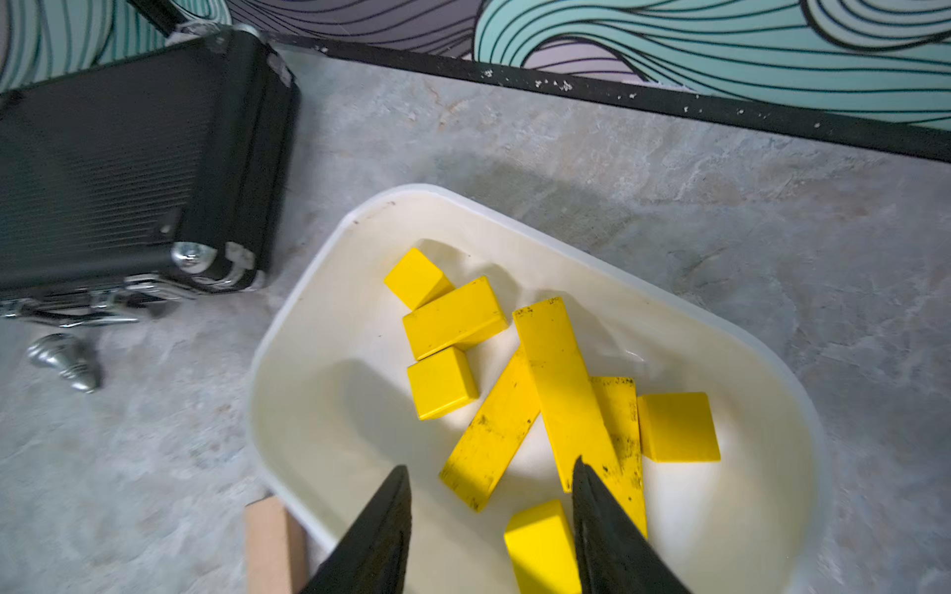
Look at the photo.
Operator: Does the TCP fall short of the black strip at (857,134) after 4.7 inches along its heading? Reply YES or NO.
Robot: YES
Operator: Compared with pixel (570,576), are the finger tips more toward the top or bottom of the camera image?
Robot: top
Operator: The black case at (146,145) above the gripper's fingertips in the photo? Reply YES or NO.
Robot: YES
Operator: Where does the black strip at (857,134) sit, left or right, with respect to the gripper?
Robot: right
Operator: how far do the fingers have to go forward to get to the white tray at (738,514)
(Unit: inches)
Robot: 1.1 inches
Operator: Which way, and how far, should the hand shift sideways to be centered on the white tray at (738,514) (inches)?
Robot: 4.4 inches right
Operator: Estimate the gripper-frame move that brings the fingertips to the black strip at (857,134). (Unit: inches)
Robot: 9.8 inches right / 3.0 inches up / 7.2 inches forward
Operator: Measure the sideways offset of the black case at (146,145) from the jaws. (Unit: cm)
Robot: 26.4 centimetres left
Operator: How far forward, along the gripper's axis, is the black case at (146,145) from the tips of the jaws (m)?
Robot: 0.215 metres
